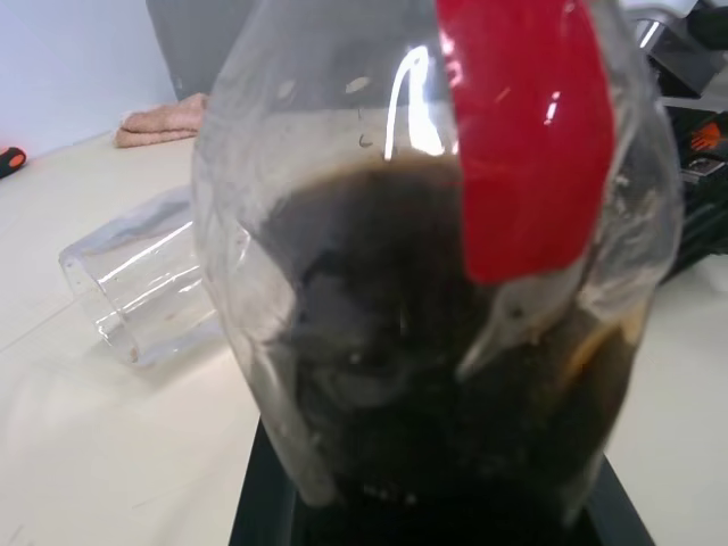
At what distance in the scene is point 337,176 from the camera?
12.3 cm

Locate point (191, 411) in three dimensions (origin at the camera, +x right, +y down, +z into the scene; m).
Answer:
(-0.072, 0.057, 0.188)

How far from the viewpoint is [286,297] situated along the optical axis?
0.12 meters

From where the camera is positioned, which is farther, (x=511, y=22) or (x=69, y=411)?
(x=69, y=411)

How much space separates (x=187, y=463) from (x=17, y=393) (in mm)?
108

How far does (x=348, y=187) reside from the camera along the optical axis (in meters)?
0.12

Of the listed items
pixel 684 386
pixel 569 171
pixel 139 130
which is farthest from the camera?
pixel 139 130

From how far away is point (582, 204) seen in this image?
0.10 m

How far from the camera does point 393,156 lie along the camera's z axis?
11.9 centimetres

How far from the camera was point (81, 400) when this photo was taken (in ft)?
0.66

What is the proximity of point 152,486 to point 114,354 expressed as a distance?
0.295 ft

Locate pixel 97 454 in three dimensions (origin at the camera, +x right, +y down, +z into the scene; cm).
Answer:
(-10.5, 7.1, 17.4)

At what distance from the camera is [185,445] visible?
17.4 centimetres

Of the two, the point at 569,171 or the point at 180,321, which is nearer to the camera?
the point at 569,171

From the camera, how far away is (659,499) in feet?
0.44

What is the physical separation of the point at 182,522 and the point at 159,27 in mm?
786

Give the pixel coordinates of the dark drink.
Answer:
(387, 387)

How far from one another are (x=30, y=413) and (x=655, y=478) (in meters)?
0.25
